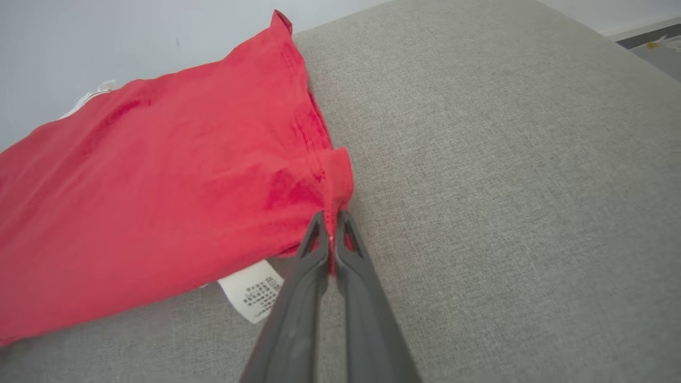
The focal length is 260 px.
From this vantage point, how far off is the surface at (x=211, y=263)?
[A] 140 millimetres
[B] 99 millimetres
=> A
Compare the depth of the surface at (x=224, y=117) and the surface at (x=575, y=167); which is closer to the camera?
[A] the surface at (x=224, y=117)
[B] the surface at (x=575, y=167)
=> B
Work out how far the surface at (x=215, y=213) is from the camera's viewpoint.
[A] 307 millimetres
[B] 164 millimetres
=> B
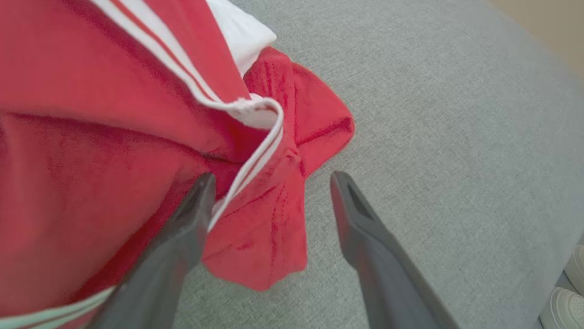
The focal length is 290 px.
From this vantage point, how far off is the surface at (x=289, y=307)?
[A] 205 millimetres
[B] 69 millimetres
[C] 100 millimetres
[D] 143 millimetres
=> D
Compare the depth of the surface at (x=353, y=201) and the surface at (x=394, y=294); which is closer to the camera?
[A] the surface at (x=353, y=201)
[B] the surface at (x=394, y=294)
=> B
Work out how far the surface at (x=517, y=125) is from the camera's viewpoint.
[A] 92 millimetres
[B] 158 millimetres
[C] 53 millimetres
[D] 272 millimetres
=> D
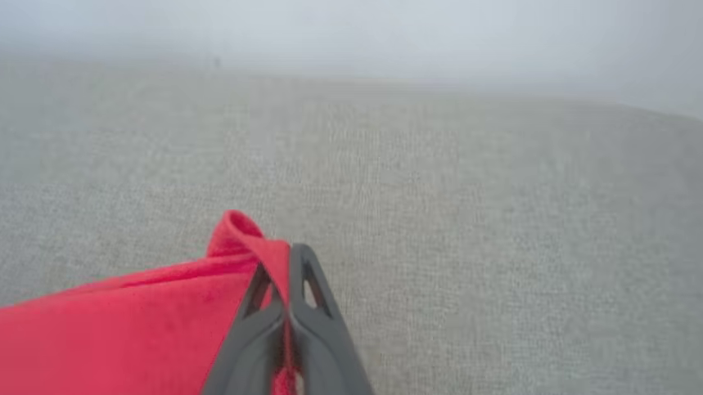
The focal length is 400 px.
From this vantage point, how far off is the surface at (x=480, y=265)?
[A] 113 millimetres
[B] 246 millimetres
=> B
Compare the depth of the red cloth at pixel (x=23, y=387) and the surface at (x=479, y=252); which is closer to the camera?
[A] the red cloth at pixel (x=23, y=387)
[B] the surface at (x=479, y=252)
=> A
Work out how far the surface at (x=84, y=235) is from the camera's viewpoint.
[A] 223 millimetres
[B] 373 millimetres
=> A
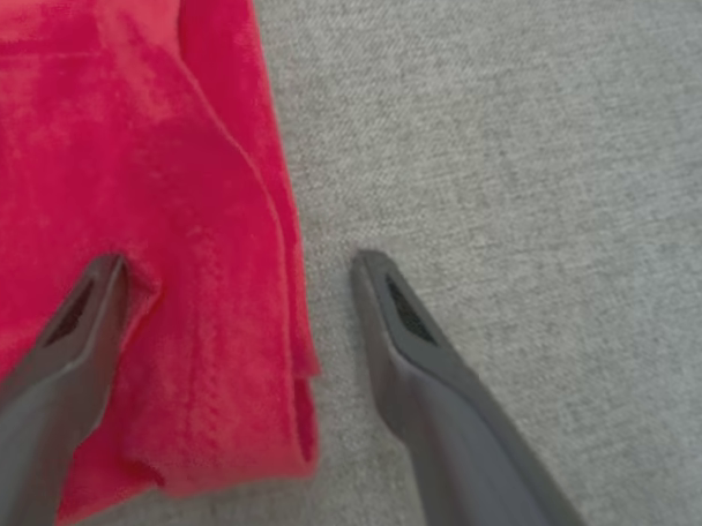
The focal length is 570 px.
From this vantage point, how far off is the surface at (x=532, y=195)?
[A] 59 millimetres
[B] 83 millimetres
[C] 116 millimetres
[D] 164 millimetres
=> C
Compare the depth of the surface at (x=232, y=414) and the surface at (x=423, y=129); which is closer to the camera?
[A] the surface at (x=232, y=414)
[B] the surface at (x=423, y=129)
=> A
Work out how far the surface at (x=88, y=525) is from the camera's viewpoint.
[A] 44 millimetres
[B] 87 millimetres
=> B
